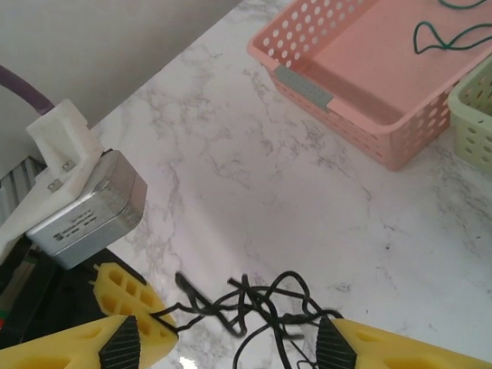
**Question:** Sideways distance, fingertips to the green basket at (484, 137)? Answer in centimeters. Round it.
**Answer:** Right by 20 cm.

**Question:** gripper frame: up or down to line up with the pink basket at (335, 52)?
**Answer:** Up.

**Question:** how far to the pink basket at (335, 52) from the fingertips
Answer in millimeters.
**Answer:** 440 mm.

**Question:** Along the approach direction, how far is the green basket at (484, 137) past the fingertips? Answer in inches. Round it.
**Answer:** 8 in.

